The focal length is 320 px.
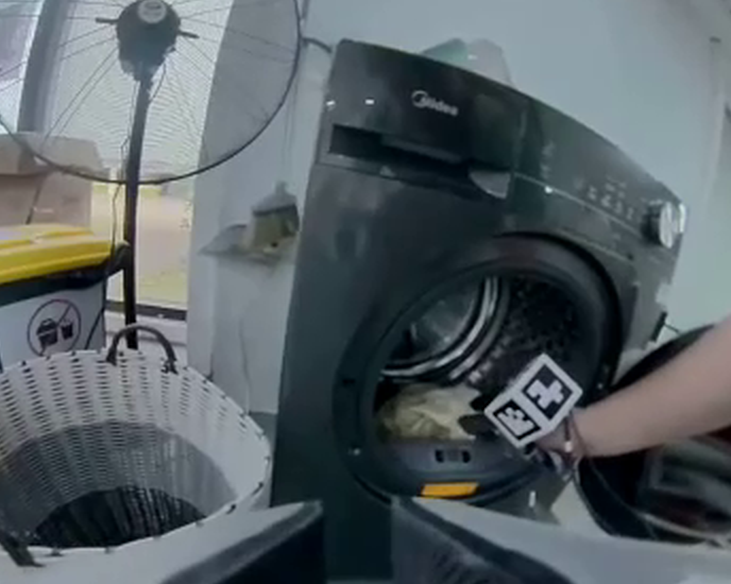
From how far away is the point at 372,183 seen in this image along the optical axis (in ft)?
1.033

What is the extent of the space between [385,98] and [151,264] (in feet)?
4.448

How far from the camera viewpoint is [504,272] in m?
0.360

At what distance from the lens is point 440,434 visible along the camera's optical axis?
18.85 inches

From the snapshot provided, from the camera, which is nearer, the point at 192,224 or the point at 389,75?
the point at 389,75

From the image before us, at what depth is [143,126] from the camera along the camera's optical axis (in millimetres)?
682

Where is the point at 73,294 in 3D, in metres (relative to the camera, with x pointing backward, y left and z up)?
(-0.475, 0.552, 0.016)

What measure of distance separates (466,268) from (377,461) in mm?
284

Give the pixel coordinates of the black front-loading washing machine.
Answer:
(504,168)

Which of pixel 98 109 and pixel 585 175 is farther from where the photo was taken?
pixel 98 109

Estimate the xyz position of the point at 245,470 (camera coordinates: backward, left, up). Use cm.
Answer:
(-34.1, 14.9, -22.0)

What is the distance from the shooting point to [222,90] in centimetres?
86.0

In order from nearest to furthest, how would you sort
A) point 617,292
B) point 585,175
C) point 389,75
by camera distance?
point 389,75
point 585,175
point 617,292

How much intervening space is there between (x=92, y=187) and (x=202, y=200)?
501mm

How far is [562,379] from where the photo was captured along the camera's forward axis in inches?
12.73

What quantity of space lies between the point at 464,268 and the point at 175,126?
0.964 m

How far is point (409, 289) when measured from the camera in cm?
34.3

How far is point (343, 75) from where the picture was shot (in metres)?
0.289
